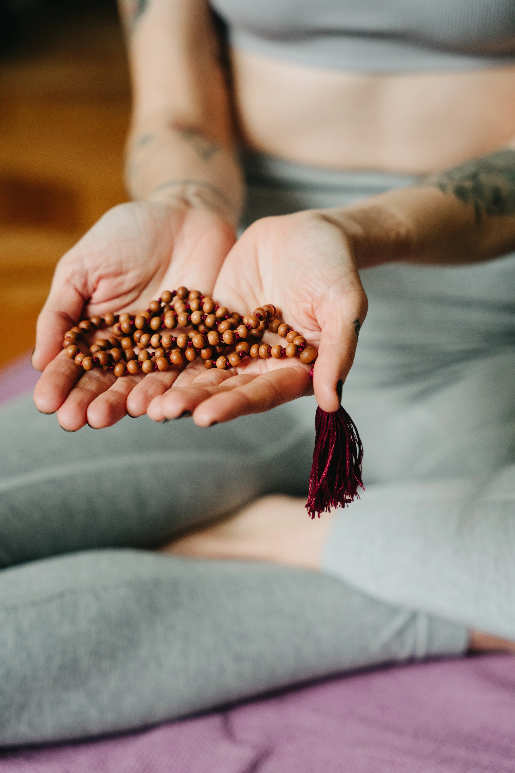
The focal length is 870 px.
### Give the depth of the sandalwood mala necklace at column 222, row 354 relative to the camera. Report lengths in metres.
0.546 m.

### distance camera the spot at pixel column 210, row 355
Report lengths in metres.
0.541 m.

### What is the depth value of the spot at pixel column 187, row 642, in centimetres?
55.9 cm.

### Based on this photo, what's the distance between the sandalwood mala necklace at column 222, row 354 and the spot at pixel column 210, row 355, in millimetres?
9 mm.

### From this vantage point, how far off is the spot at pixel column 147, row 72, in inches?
31.4 in.

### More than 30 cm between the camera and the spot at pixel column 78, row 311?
Yes.

